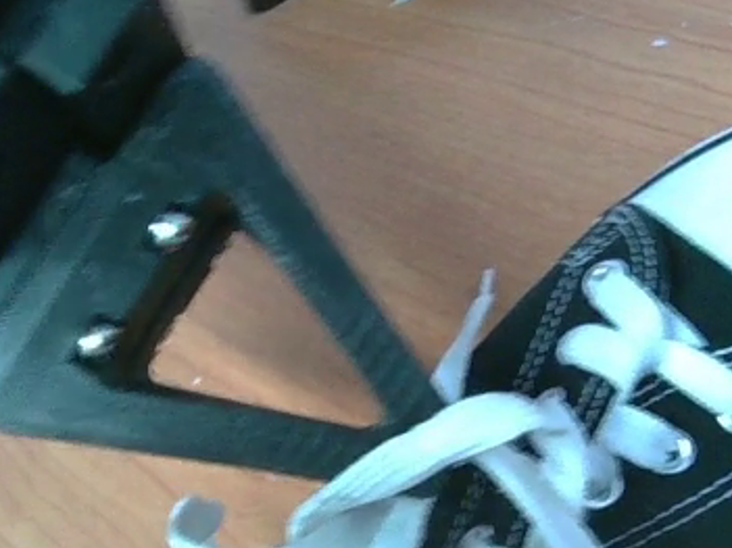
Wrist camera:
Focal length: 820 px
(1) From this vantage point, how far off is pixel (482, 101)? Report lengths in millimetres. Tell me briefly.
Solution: From the lens, pixel (482, 101) is about 280 mm away.
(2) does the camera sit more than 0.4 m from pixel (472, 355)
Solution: no
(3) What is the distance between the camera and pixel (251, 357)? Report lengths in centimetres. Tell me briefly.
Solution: The camera sees pixel (251, 357) at a depth of 25.0 cm.
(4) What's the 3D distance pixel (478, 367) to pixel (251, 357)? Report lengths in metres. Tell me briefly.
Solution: As the crow flies, pixel (478, 367) to pixel (251, 357) is 0.086 m.
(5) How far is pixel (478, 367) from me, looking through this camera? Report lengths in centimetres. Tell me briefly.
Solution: Pixel (478, 367) sits 19.0 cm from the camera.
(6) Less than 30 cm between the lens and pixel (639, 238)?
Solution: yes
